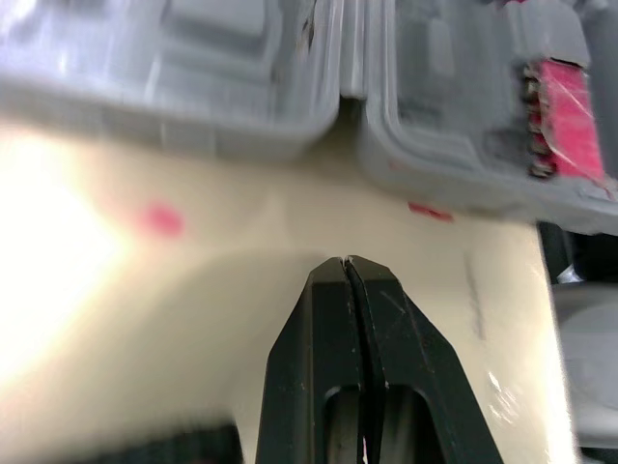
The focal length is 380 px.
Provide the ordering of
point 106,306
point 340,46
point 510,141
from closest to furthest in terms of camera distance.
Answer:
point 106,306 → point 340,46 → point 510,141

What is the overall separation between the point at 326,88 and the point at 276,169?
2.5 cm

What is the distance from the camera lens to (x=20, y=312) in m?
0.08

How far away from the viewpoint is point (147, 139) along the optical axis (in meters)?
0.09

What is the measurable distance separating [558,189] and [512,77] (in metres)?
0.05

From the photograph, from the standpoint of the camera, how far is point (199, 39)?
105 millimetres

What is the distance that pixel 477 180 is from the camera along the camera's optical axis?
0.336 feet

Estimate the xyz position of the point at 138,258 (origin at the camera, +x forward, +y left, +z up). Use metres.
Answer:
(0.089, 0.041, -0.005)

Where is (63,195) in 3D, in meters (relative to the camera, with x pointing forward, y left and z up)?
(0.087, 0.058, 0.009)

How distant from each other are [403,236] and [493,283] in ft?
0.11

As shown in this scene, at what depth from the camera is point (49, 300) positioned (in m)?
0.08

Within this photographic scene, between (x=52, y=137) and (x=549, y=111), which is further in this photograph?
(x=549, y=111)

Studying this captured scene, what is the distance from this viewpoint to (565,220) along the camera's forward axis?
4.70 inches

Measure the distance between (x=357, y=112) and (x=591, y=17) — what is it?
0.13 m

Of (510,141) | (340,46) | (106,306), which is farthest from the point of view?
(510,141)

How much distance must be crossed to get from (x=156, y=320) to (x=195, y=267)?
1.5 centimetres

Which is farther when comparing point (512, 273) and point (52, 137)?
point (512, 273)

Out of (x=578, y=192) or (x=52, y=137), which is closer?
(x=52, y=137)

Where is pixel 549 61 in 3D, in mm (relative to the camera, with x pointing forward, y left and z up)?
(134, -85, 63)

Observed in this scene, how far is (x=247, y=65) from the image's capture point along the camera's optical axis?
107 millimetres

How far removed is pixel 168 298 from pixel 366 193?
0.06 metres

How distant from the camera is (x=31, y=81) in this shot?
0.08m

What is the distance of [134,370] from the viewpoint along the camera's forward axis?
81mm
